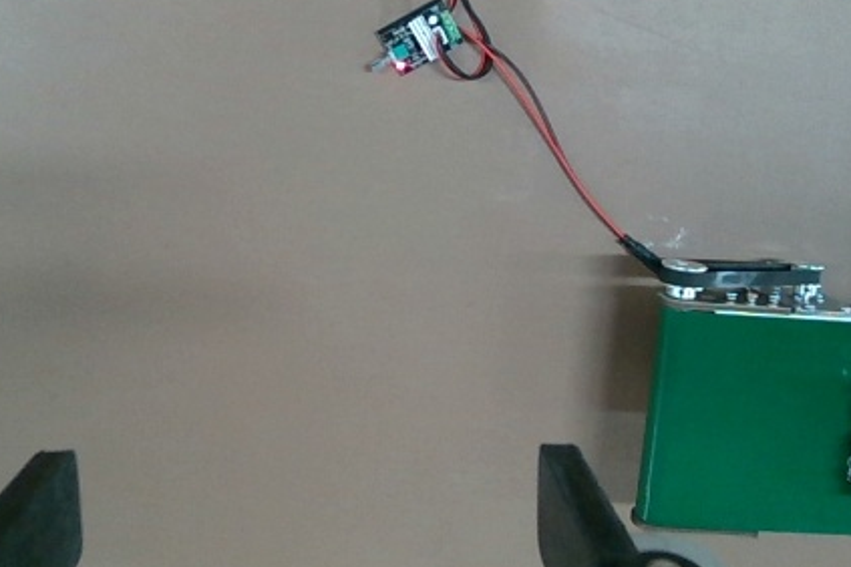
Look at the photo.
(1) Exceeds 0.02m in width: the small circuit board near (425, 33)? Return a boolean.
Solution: true
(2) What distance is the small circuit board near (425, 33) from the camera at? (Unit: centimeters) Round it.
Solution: Looks like 53cm.
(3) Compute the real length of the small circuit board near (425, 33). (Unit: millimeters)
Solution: I make the small circuit board near (425, 33) about 61mm.
